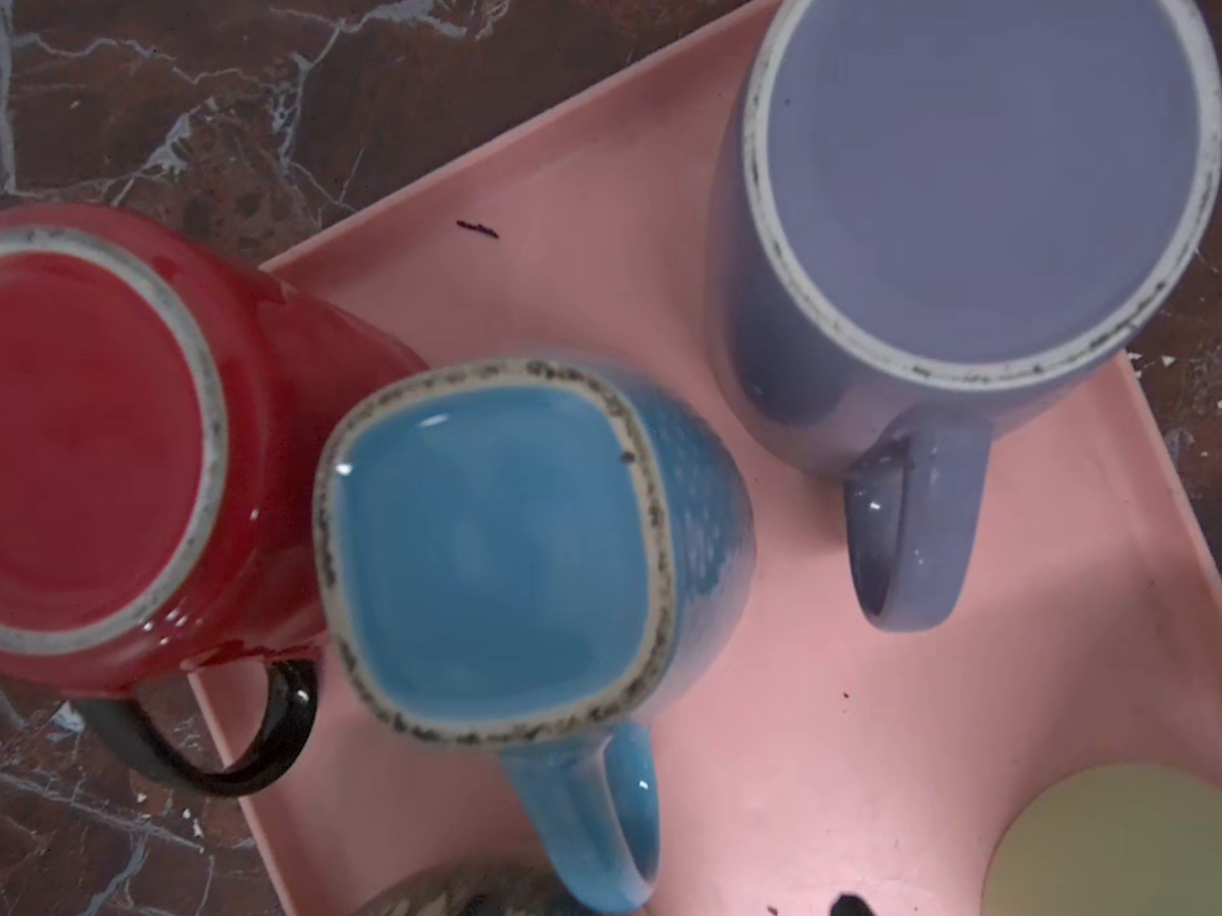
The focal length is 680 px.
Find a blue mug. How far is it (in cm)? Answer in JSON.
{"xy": [534, 508], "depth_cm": 9.3}
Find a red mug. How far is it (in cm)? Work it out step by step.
Pixel: (100, 395)
Endpoints: (22, 677), (213, 254)
Apparent size = √((213 − 22)² + (677 − 254)²) = 464 px
Actual size ≈ 7.8 cm
Distance = focal length × actual size / apparent size = 680 × 7.8 / 464 = 11.4 cm
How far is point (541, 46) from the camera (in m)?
0.198
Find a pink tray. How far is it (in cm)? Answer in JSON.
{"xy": [855, 754], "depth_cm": 19.5}
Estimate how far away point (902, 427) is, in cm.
12.1
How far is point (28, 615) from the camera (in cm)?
11.8
